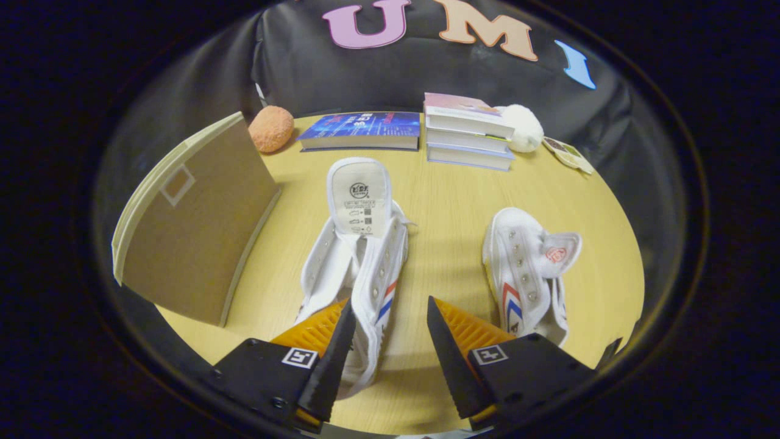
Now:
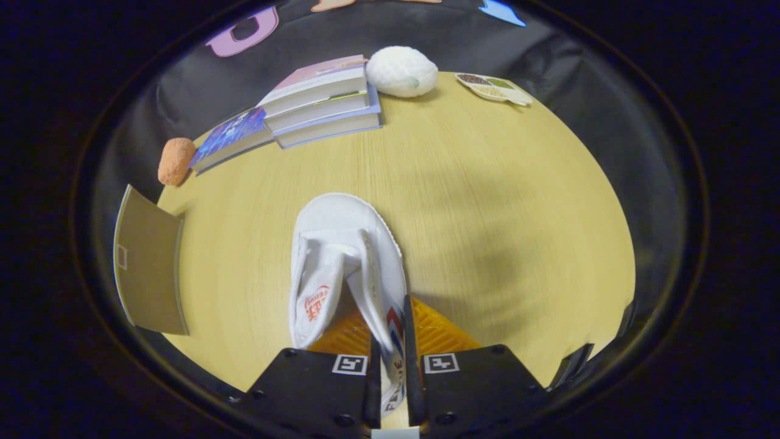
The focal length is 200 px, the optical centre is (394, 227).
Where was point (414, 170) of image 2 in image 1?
[538, 209]
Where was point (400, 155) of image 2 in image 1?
[527, 196]
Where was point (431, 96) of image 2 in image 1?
[532, 155]
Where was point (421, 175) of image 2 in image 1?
[543, 213]
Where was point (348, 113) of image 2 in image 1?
[493, 152]
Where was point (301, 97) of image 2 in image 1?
[466, 125]
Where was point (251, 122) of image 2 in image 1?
[389, 124]
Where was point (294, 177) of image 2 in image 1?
[449, 188]
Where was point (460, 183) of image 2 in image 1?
[563, 224]
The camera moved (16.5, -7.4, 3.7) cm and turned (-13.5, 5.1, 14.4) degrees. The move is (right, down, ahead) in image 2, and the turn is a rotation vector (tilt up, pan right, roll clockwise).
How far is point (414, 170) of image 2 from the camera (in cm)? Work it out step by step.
Same point in image 1: (538, 209)
Lens distortion: too large to triangulate
Depth by eye ≈ 22.6 cm
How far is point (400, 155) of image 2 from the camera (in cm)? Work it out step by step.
Same point in image 1: (527, 196)
Lens distortion: too large to triangulate
Depth by eye ≈ 23.8 cm
